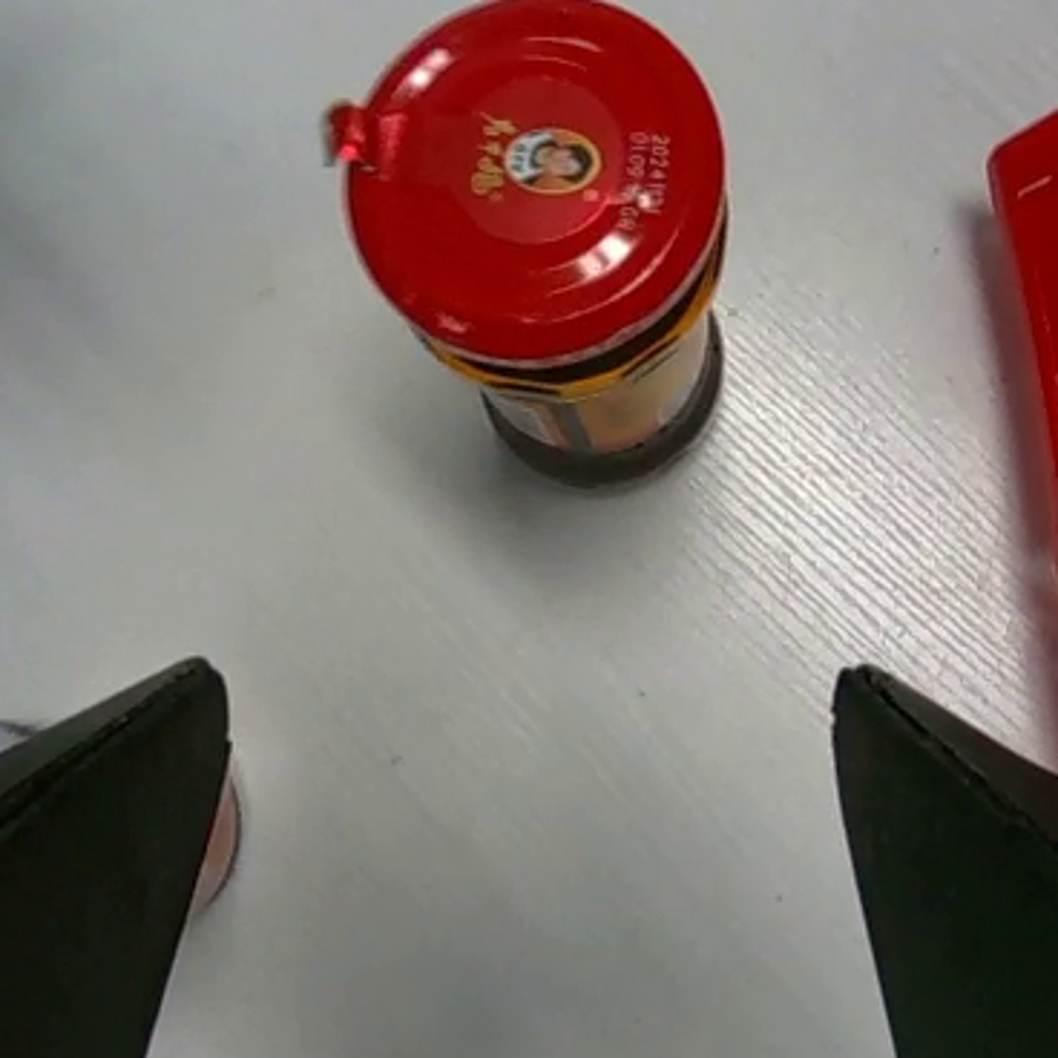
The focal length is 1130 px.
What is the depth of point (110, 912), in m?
0.11
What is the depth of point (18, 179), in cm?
35.4
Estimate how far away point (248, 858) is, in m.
0.32
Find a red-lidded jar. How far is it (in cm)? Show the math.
Pixel: (533, 156)
Opposite edges: (425, 346), (714, 113)
Size in pixels = sqrt((714 - 425)**2 + (346 - 113)**2) = 371 px
Physical size ~ 6.2 cm
Depth = focal length * physical size / size in pixels = 1130 * 6.2 / 371 = 18.9 cm
